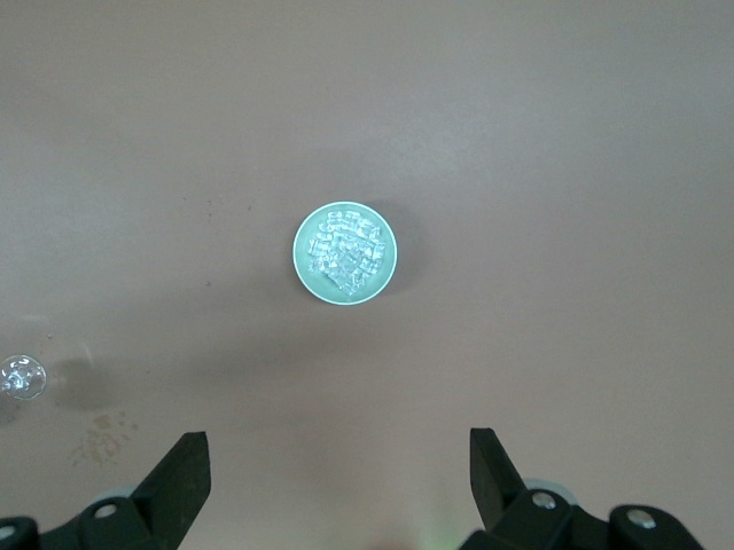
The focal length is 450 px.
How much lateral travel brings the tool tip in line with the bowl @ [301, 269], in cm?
Just about 7.5 centimeters left.
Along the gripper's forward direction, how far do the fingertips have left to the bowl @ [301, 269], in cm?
Roughly 42.7 centimeters.
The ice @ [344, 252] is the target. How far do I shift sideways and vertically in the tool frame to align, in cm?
The gripper should go 1.8 centimeters left and 4.2 centimeters up.
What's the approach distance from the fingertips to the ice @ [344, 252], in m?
I'd say 0.437 meters.
